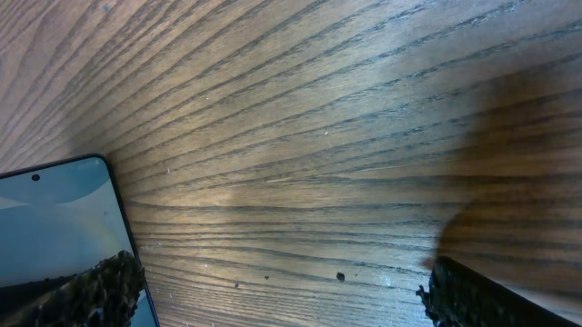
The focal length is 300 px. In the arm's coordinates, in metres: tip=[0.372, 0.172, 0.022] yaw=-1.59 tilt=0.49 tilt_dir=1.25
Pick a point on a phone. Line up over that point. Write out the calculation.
Phone: at (49, 221)
Spot straight below the gripper: (321, 229)
Error right in the picture ≈ -0.152 m
Error up in the picture ≈ -0.019 m (measured parallel to the ground, though from here the point appears above the landing spot)
Picture right, in the arm's axes = (cos(yaw), sin(yaw)) = (cos(-1.59), sin(-1.59)) = (-0.019, -1.000)
Picture up, in the arm's axes = (-sin(yaw), cos(yaw)) = (1.000, -0.019)
Move = error right × picture right + error up × picture up = -0.152 × (-0.019, -1.000) + (-0.019) × (1.000, -0.019) = (-0.016, 0.152) m
Target = tip + move = (0.372, 0.172) + (-0.016, 0.152) = (0.356, 0.324) m
Length of the move = √((-0.016)² + 0.152²) = 0.153 m
Lined up to begin with (within 0.02 m)? 0.153 ≥ 0.02, so no
